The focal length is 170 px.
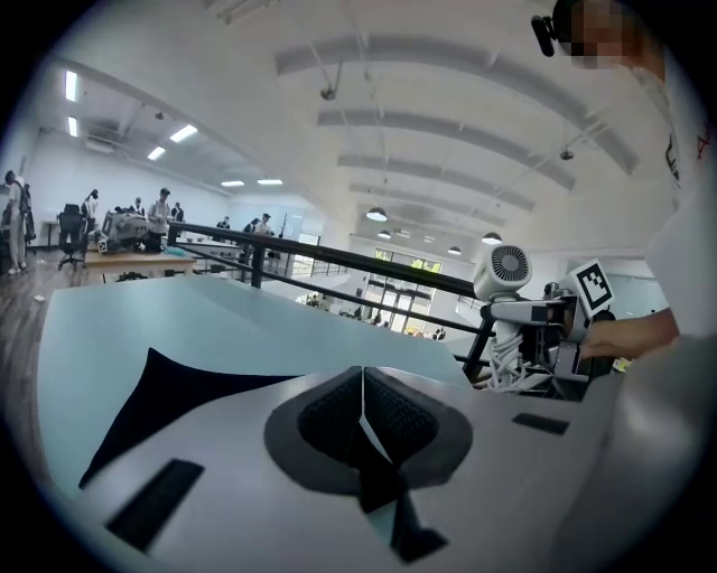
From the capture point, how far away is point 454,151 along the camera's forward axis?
292.6 centimetres

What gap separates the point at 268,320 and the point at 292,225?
18.913 ft

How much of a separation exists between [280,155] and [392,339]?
3.474 m

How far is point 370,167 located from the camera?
168.67 inches

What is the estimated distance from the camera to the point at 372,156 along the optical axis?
387.7cm

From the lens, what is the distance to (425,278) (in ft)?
2.698

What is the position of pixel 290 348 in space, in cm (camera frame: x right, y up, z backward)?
(-18.1, -16.9, -39.8)

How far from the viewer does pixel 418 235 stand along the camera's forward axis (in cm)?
622.6

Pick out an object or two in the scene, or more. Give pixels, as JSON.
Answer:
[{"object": "bag", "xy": [168, 391]}]

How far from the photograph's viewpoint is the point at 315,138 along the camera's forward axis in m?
3.075

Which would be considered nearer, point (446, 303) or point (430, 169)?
point (430, 169)

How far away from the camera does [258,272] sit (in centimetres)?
101.6

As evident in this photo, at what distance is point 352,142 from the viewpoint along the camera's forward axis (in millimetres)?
3442

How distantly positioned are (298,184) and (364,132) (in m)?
1.899

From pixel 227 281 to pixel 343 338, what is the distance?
695 mm

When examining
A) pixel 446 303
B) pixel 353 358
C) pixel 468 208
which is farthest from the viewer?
pixel 446 303

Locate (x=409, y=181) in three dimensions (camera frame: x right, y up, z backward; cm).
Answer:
(142.0, 301.6, -450.9)

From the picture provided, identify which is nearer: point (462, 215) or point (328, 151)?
point (328, 151)
